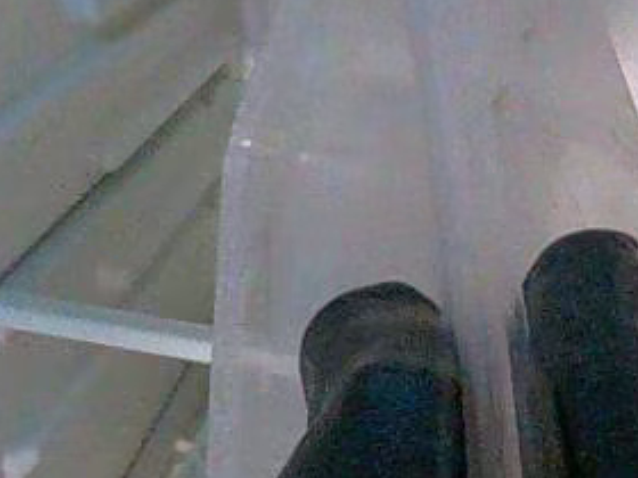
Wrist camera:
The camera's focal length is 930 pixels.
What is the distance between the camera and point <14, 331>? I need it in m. 0.323 m
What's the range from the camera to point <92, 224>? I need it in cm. 35.7 cm
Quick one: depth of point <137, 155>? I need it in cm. 38.7 cm
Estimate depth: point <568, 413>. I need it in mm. 69 mm
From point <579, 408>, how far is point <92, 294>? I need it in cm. 30.7 cm
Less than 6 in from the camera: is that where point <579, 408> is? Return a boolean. true
